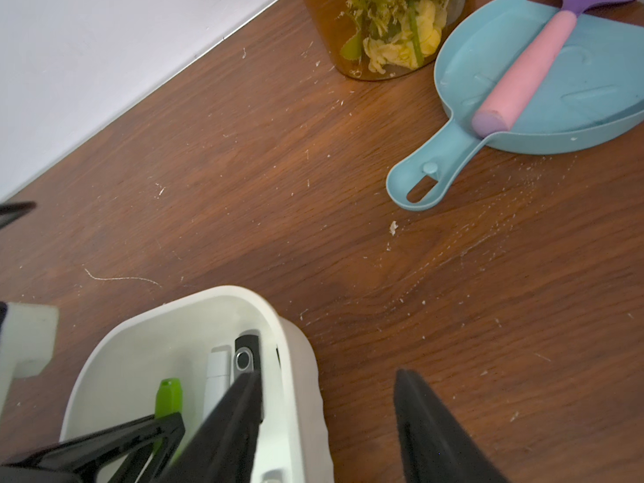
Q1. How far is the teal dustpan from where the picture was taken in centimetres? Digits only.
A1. 20.0

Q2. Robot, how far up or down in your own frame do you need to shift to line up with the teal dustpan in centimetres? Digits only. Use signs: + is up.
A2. +8.7

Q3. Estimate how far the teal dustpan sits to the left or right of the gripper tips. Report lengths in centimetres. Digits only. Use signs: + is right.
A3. +20.6

